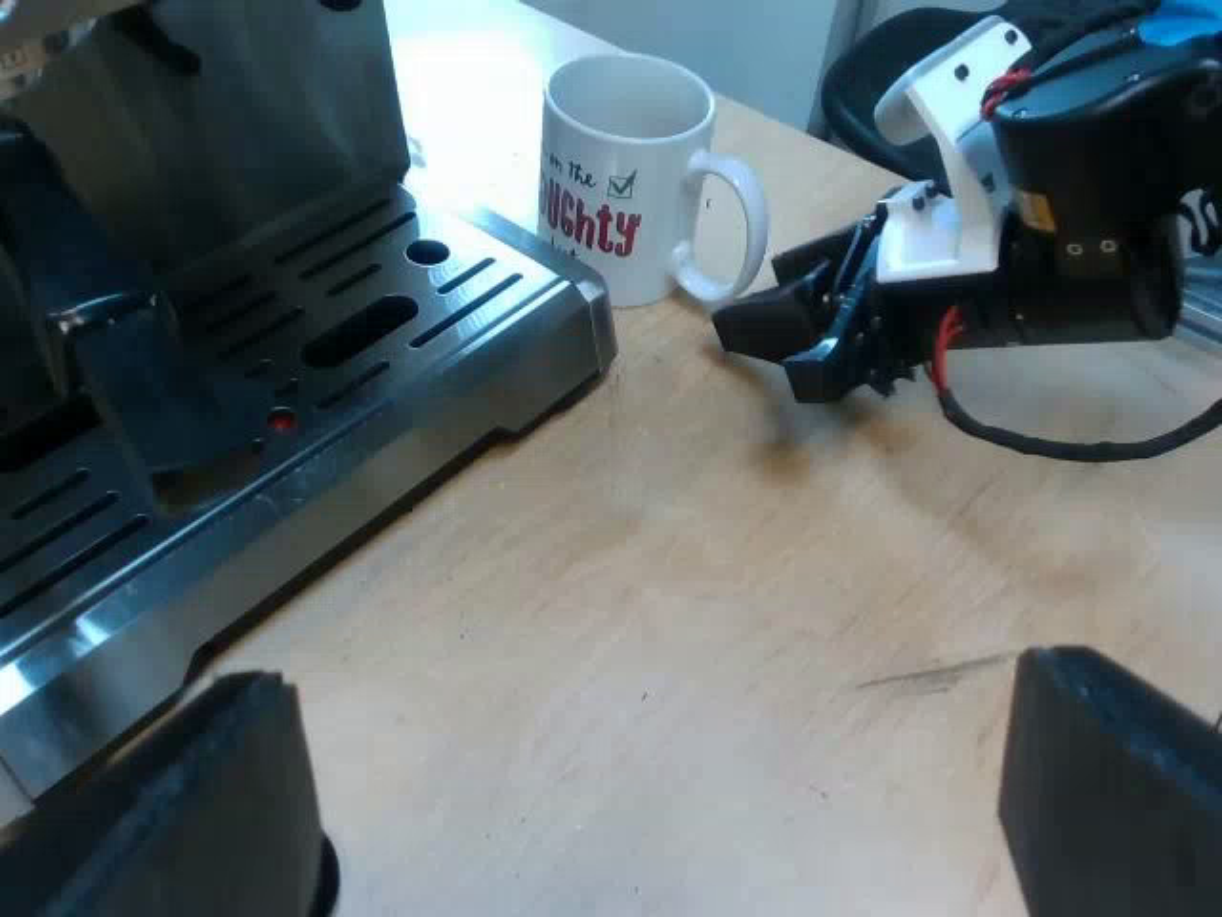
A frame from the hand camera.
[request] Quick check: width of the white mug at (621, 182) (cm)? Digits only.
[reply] 10.2
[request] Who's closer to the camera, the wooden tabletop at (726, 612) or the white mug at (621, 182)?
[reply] wooden tabletop
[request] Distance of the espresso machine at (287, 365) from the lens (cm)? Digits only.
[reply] 44.0
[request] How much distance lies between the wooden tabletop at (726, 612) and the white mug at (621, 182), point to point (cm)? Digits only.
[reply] 20.2
